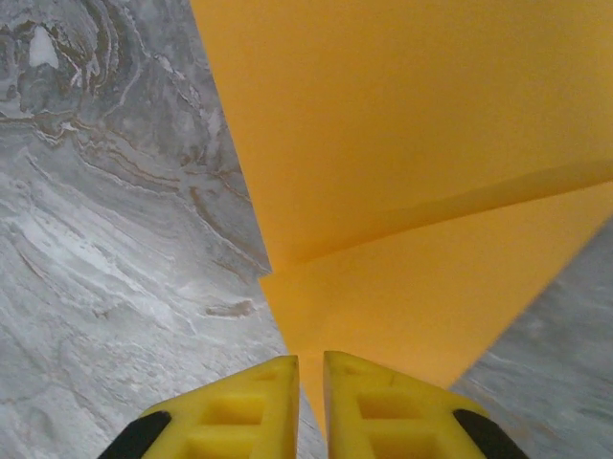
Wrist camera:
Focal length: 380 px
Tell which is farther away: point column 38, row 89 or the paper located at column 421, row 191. Point column 38, row 89.
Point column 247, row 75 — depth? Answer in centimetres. 12.6 cm.
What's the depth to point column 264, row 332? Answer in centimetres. 14.2 cm.
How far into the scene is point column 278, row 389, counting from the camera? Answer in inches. 2.8 in.
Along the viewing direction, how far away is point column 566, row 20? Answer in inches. 3.5 in.
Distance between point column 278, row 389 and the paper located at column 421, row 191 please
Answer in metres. 0.068 m.
